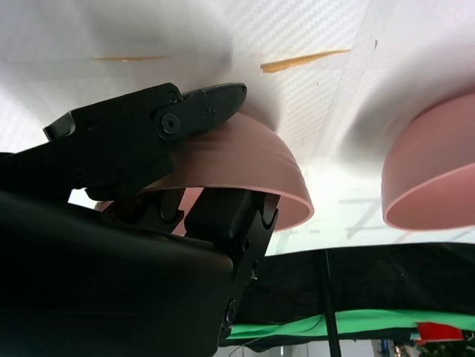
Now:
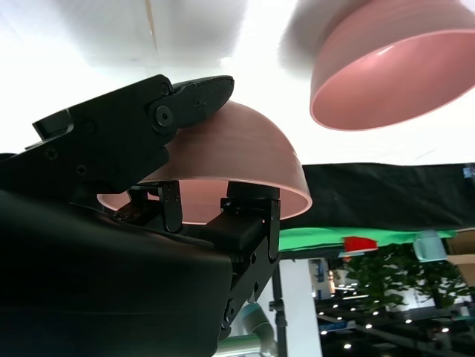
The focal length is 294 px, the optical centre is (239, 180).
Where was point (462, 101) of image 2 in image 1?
out of view
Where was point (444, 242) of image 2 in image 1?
out of view
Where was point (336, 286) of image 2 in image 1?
out of view
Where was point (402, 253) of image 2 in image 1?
out of view
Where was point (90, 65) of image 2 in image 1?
hidden
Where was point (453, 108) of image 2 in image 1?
out of view
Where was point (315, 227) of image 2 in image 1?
[380, 309]
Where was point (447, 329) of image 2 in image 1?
out of view
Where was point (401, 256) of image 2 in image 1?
out of view
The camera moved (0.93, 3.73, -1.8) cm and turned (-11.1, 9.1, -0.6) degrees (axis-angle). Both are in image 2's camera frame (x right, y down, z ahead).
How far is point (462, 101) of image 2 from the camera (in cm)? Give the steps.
Same point in image 1: out of view, so can't triangulate
Depth ≈ 34.8 cm
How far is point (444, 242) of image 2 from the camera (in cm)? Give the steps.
Same point in image 1: out of view, so can't triangulate
Depth ≈ 160.4 cm
